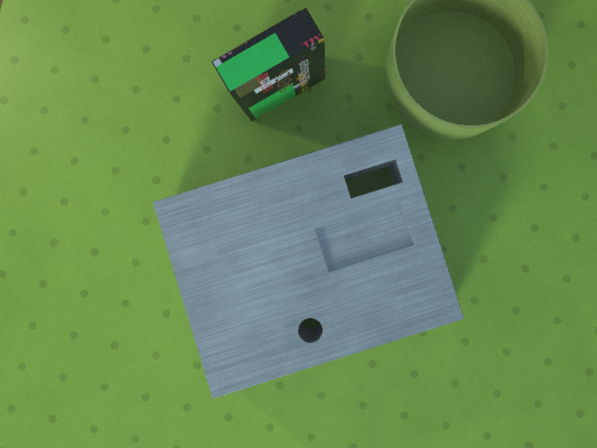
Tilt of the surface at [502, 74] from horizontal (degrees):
0°
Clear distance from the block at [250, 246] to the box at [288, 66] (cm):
4 cm
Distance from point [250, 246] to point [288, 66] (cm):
13 cm
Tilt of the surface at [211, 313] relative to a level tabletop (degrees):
0°
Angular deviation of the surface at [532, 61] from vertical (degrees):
1°
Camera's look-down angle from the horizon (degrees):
87°
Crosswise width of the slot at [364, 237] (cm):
3 cm
